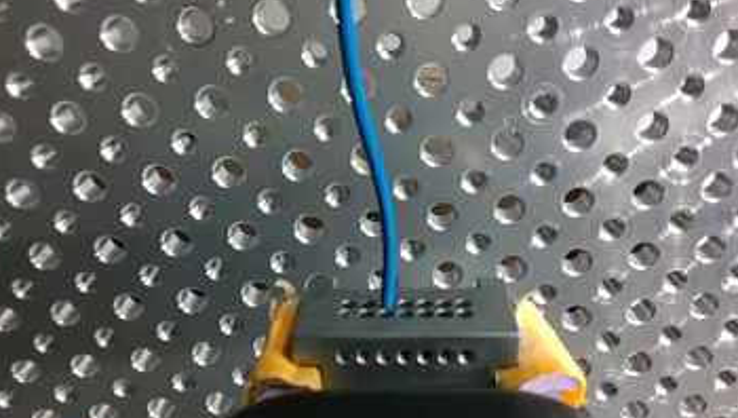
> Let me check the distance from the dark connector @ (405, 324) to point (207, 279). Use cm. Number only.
9.9
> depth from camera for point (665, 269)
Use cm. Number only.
19.4
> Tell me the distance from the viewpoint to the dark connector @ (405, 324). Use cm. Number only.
11.8
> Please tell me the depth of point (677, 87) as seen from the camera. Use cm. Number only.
17.3
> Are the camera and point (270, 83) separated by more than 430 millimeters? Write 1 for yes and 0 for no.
0
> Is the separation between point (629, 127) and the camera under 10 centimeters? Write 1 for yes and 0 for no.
0
